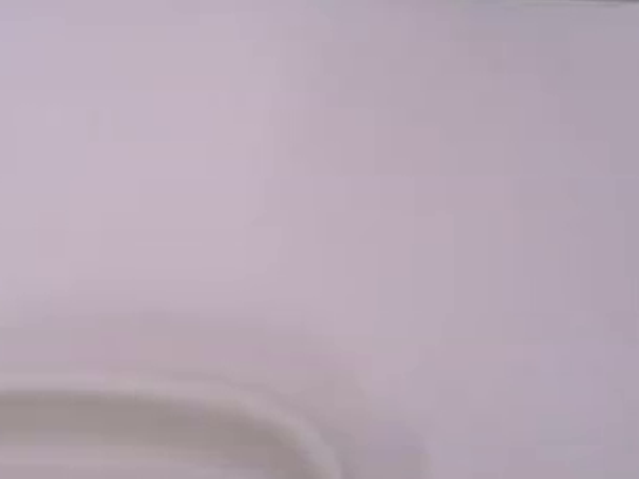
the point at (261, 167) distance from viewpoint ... 16.4 in
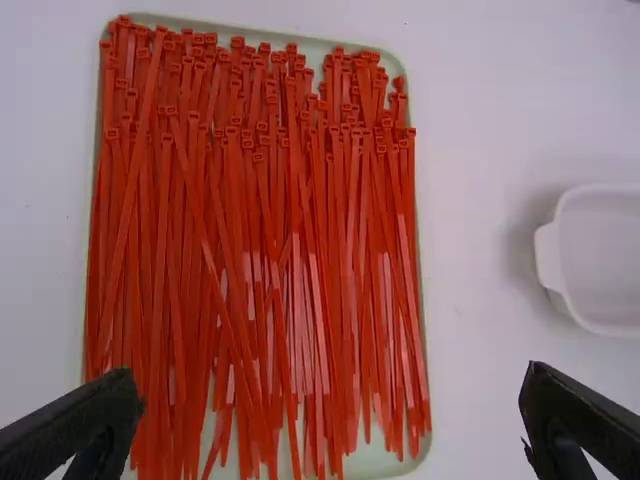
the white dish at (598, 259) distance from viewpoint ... 16.1 in
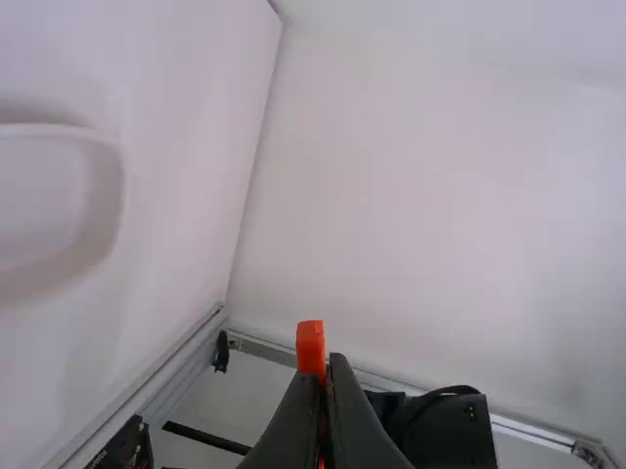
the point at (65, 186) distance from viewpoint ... 13.9 in
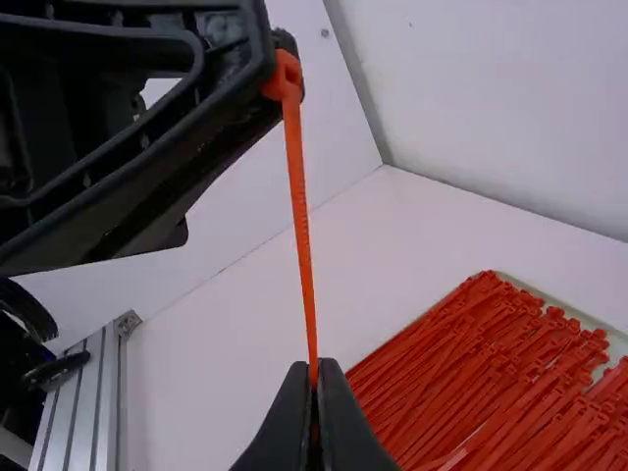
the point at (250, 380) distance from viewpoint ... 20.6 in
